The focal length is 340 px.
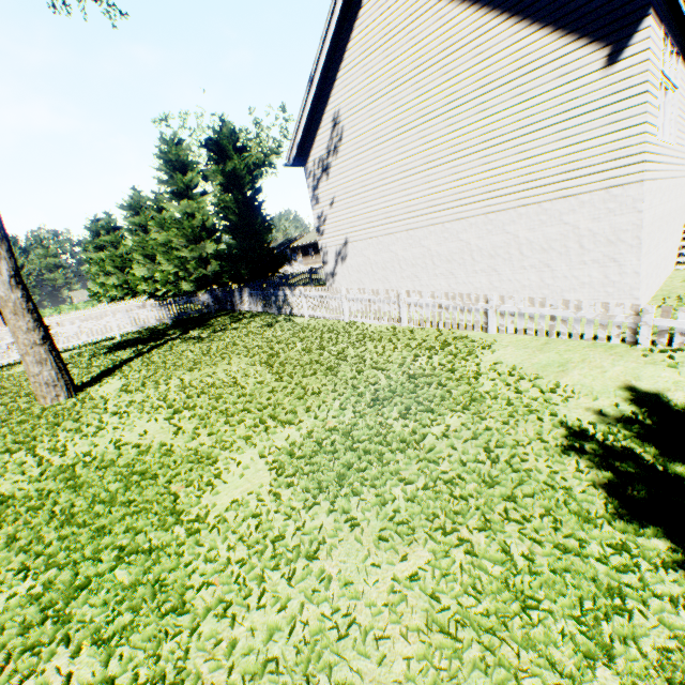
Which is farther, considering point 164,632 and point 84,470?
point 84,470

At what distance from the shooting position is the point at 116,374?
34.0 feet

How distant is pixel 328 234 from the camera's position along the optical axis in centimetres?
1356

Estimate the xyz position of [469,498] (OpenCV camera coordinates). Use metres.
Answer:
(1.25, 1.53, 3.37)

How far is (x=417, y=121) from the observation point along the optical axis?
948 cm

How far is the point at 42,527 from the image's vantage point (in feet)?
12.6

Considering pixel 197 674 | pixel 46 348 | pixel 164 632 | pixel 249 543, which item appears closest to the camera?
pixel 197 674

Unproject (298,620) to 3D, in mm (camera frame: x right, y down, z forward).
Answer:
(-329, 2059, 2539)

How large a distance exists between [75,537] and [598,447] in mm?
5724

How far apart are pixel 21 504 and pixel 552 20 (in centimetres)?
1213

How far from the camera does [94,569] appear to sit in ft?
10.4

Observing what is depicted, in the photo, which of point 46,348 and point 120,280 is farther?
point 120,280

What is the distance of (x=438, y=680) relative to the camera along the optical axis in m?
2.01

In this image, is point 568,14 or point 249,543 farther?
point 568,14

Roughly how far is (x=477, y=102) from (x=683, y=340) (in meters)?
6.80

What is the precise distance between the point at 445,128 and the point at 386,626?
407 inches

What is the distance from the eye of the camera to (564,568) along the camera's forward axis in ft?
8.41

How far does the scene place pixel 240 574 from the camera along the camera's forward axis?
2930 millimetres

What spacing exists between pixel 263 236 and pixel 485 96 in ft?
61.6

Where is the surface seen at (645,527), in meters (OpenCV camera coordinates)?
(2.49, 1.52, 2.81)

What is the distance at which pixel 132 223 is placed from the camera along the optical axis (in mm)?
34781

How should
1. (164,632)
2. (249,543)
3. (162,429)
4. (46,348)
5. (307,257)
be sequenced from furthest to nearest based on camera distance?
(307,257)
(46,348)
(162,429)
(249,543)
(164,632)

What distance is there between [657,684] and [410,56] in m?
11.9
